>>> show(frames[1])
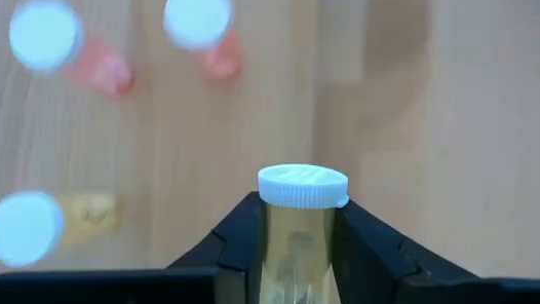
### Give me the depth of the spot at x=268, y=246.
9.5 cm

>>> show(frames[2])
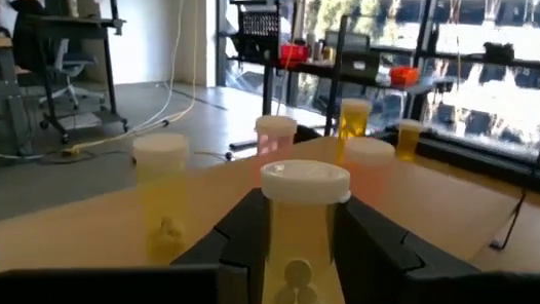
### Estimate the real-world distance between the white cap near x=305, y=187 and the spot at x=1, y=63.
178.1 cm

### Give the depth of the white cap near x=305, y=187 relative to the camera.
9.1 cm

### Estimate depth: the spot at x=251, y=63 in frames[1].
23.0 cm

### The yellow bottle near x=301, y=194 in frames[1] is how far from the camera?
9.3 cm

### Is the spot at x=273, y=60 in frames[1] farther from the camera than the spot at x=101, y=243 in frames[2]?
yep

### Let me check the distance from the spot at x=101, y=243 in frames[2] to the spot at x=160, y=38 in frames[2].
264.8 cm

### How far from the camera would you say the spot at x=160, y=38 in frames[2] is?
254.9 cm

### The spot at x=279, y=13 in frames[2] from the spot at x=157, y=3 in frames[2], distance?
144.6 cm

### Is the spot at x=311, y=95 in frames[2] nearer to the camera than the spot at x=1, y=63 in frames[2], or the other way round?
the spot at x=1, y=63 in frames[2]

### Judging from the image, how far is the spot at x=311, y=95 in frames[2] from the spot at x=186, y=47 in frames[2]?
105.1 cm

